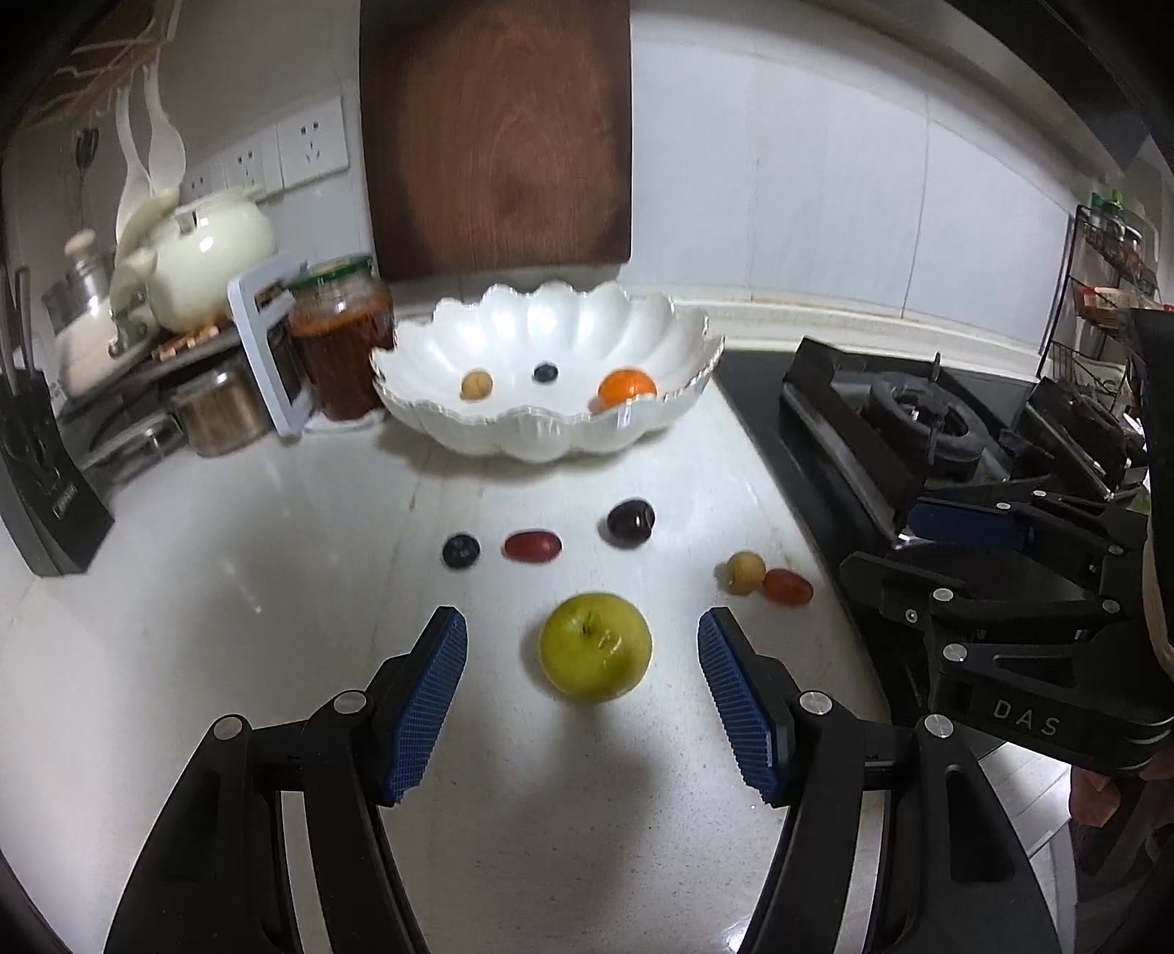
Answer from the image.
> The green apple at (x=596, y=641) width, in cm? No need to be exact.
about 5 cm
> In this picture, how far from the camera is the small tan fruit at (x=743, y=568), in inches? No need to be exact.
about 9 in
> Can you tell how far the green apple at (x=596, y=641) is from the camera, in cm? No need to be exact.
about 17 cm
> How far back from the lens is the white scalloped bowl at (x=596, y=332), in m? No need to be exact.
about 0.45 m
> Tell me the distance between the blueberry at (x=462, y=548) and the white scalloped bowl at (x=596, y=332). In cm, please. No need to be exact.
about 30 cm
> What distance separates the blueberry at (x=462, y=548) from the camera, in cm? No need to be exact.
about 25 cm
